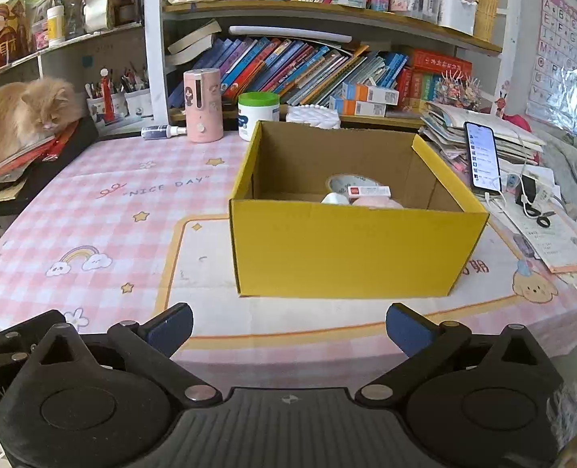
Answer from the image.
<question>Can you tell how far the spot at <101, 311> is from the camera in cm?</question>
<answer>27.3 centimetres</answer>
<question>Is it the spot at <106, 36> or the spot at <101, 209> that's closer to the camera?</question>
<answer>the spot at <101, 209></answer>
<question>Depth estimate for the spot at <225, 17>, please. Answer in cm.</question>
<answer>62.2 centimetres</answer>
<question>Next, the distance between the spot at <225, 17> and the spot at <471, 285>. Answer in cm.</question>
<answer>79.6 centimetres</answer>
